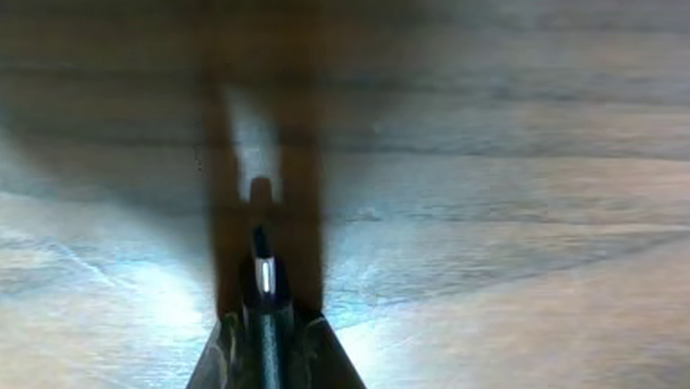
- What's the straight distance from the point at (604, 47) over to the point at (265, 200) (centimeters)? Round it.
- It comes to 4 centimeters.
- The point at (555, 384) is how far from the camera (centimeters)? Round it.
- Roughly 13 centimeters.
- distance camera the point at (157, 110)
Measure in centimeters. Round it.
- 7 centimeters or so.
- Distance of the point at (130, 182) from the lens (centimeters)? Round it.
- The depth is 7 centimeters.
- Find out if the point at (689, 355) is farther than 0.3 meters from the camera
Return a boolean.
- false
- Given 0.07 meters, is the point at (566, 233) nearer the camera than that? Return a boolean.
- false
